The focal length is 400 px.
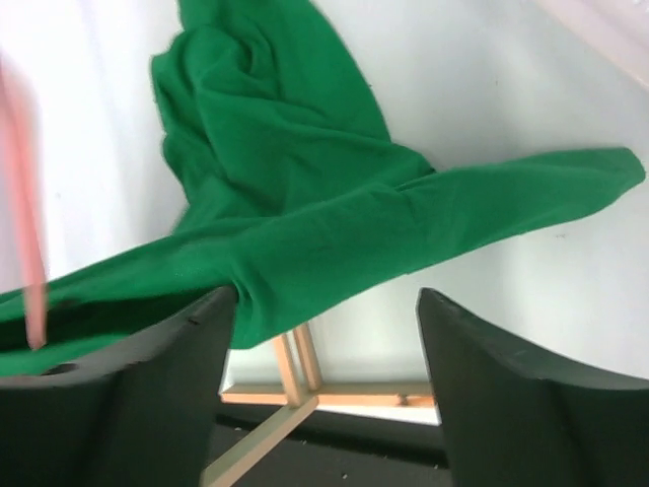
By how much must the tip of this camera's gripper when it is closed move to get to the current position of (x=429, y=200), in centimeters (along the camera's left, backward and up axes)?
(-6.6, -10.7, 4.7)

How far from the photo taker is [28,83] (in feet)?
2.182

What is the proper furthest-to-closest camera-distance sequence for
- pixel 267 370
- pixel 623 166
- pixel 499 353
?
1. pixel 267 370
2. pixel 623 166
3. pixel 499 353

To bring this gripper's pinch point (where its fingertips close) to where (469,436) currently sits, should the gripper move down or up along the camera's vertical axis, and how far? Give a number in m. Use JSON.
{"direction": "down", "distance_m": 0.030}

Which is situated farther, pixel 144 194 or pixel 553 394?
pixel 144 194

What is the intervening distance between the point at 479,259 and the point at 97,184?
0.567 meters

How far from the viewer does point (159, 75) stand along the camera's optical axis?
16.18 inches

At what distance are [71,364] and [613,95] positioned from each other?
32.8 cm

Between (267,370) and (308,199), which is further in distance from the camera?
(267,370)

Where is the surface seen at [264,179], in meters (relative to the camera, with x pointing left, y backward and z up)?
(0.063, -0.383, 0.065)

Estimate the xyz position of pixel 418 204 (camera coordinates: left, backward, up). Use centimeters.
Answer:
(-5.7, -25.5, 2.7)

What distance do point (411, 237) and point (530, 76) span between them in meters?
0.156

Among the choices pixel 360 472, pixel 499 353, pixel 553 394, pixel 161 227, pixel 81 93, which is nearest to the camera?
pixel 553 394

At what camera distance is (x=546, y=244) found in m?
0.295

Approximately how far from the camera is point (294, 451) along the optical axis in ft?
1.520

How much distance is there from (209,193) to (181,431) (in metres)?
0.350

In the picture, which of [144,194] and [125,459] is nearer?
[125,459]

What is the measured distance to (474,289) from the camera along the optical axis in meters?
0.329

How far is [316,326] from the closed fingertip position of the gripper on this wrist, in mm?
280

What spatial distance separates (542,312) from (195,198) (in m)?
0.363

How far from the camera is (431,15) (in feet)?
1.034

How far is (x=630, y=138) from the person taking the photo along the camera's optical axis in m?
0.260

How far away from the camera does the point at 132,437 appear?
7.3 centimetres

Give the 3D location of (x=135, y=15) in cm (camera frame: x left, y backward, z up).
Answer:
(25.0, -50.5, 29.7)

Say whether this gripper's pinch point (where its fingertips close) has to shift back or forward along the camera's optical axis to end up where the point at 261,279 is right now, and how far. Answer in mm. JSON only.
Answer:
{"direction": "forward", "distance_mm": 57}

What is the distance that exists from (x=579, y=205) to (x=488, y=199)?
0.058m

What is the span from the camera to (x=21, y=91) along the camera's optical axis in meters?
0.679
